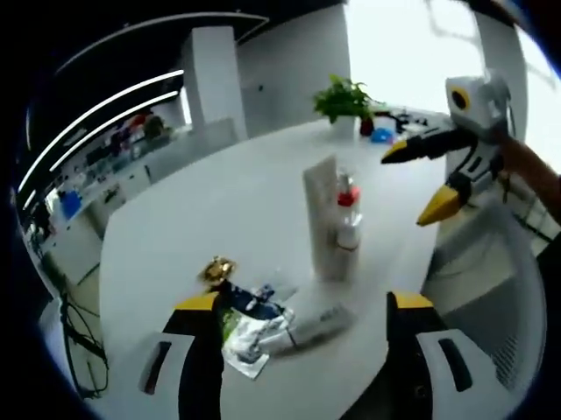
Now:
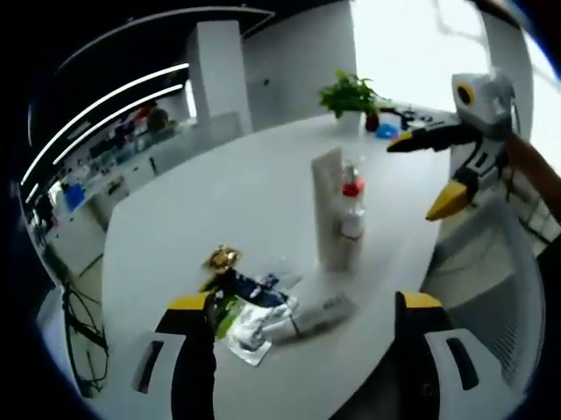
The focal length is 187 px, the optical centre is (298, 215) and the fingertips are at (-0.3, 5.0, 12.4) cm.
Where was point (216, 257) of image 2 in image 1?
[211, 269]
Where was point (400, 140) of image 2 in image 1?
[394, 150]
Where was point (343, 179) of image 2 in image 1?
[337, 189]
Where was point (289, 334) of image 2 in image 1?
[286, 347]
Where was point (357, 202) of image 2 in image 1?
[352, 211]
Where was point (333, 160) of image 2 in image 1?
[327, 169]
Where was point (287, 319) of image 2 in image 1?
[284, 332]
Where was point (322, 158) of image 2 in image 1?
[314, 169]
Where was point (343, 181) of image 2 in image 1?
[337, 191]
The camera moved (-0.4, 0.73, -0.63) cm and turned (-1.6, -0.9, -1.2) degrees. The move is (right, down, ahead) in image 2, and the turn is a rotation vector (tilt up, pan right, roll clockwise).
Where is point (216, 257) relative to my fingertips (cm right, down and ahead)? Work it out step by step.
In image 1: (211, 269)
Lens distortion: too large to triangulate
Depth ≈ 32.9 cm
Right of the camera ≈ -16.0 cm
Down from the camera ≈ 8.2 cm
Offset = (right, down, depth) - fingertips = (-16.0, 8.2, 32.9) - (-0.3, 5.0, 12.4) = (-15.7, 3.2, 20.5) cm
Would the fingertips close on that exact spot? no
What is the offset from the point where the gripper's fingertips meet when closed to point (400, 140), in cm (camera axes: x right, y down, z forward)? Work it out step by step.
In image 1: (394, 150)
Lens distortion: too large to triangulate
Depth ≈ 22.2 cm
Right of the camera ≈ 14.5 cm
Down from the camera ≈ -10.7 cm
Offset = (right, down, depth) - fingertips = (14.5, -10.7, 22.2) - (-0.3, 5.0, 12.4) = (14.8, -15.7, 9.8) cm
Would the fingertips close on that exact spot? no
